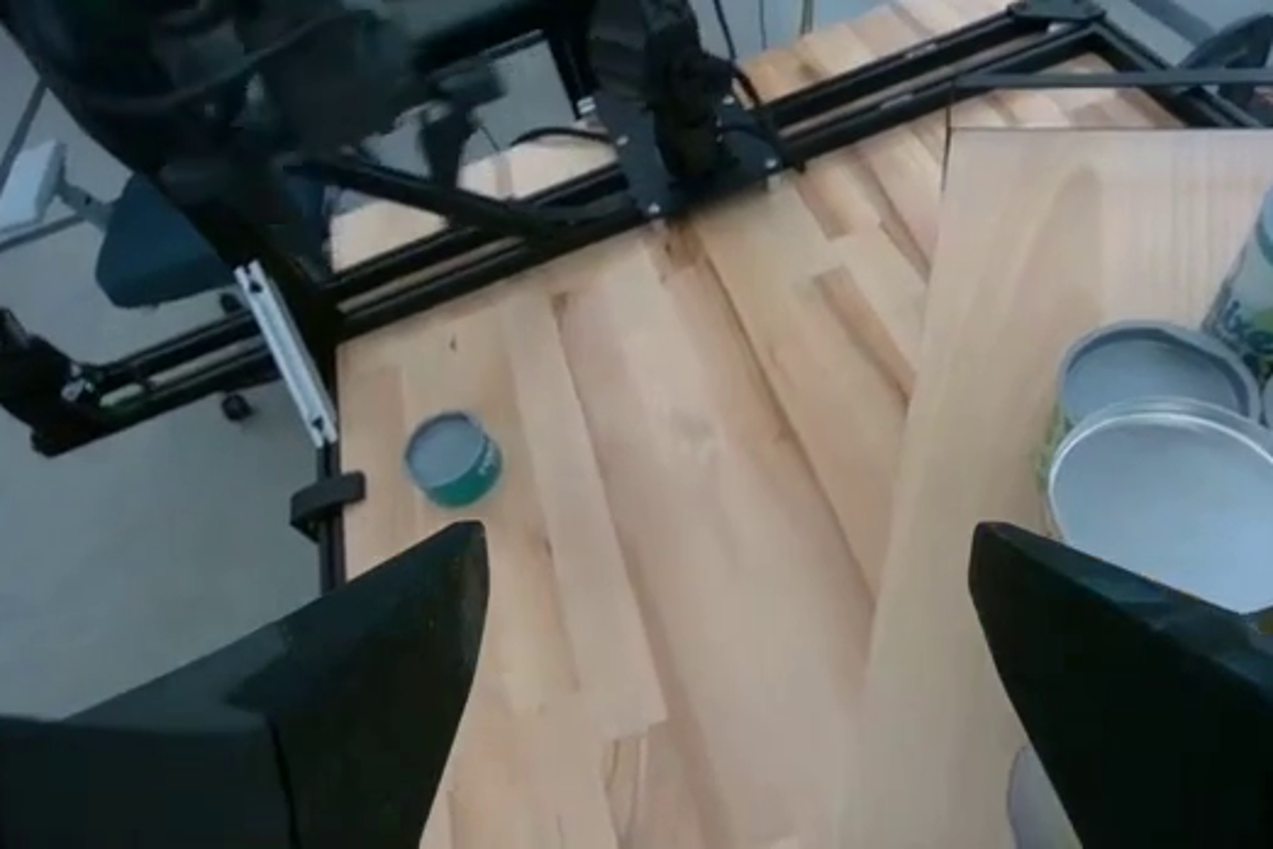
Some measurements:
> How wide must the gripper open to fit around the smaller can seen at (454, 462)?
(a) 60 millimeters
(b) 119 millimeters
a
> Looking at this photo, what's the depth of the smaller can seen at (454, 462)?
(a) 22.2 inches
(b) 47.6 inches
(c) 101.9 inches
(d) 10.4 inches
a
